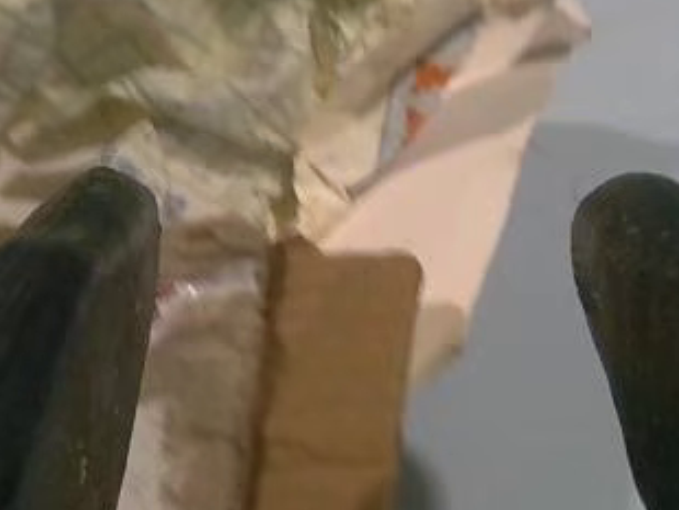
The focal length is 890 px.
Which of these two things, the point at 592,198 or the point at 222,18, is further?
the point at 222,18

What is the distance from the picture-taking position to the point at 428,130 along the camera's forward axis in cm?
19.1

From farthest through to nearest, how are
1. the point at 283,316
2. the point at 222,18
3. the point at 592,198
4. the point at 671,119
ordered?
the point at 671,119 > the point at 222,18 > the point at 283,316 > the point at 592,198

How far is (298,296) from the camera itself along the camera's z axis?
150mm

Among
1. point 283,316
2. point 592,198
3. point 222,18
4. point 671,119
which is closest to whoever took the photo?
point 592,198

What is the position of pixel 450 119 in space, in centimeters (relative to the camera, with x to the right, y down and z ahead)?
(2.4, -2.9, 19.0)

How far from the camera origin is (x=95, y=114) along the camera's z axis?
0.19 meters

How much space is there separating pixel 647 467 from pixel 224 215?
94 millimetres

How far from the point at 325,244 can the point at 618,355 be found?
0.282 feet

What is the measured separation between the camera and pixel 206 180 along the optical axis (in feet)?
0.63

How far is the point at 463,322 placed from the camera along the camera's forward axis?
14.6cm

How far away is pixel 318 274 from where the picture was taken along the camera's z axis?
0.15 metres

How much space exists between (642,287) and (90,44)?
13.7cm

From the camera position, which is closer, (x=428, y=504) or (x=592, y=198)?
(x=592, y=198)

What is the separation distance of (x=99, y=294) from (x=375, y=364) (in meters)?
0.07

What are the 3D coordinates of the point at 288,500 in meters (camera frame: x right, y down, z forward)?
(-0.008, 0.035, 0.133)

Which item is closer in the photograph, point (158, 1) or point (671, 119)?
point (158, 1)

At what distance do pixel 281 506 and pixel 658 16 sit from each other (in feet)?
0.67

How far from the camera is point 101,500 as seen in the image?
81 mm

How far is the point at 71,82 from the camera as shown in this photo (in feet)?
0.63

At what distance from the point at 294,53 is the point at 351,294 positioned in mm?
66

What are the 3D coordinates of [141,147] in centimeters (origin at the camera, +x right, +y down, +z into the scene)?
(-4.3, -2.4, 19.1)

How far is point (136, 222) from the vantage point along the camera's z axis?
94mm
